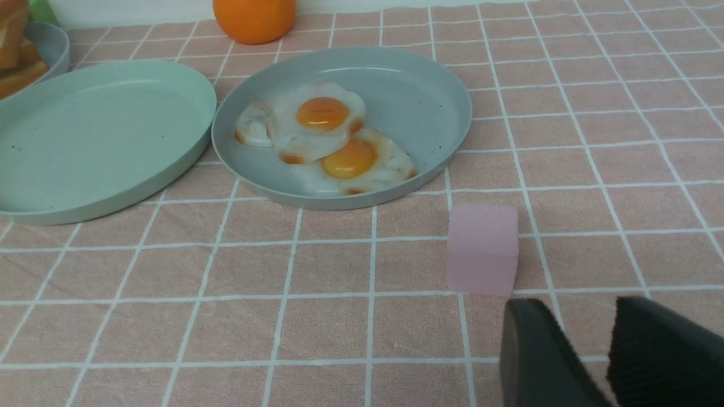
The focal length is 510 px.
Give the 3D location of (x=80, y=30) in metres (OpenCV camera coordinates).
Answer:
(-0.317, -0.198, 0.558)

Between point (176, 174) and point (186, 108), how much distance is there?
91mm

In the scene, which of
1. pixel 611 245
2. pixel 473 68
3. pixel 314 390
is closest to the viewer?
pixel 314 390

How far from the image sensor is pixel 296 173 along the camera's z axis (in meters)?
0.349

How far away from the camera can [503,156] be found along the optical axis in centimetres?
34.9

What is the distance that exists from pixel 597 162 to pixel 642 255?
7.9 centimetres

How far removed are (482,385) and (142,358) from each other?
17.0cm

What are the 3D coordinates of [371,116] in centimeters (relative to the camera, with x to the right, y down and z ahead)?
(-0.1, -7.4, 39.4)

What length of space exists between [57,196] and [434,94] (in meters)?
0.282

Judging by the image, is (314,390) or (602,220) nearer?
(314,390)

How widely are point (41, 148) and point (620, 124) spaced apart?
0.432 meters

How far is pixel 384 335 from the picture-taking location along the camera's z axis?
260 mm

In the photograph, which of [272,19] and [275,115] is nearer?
[275,115]

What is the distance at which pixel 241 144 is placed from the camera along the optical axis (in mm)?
377

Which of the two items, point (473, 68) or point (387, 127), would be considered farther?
point (473, 68)

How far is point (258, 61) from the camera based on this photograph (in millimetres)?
475

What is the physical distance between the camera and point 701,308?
255 millimetres

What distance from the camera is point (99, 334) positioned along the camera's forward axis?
0.903 feet

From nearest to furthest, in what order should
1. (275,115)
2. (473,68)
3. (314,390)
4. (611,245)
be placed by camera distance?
(314,390) → (611,245) → (275,115) → (473,68)

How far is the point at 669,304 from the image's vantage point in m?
0.258

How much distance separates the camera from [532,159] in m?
0.345

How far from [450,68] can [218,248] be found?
24.8cm

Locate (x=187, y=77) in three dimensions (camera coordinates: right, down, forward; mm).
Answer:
(-155, -114, 431)
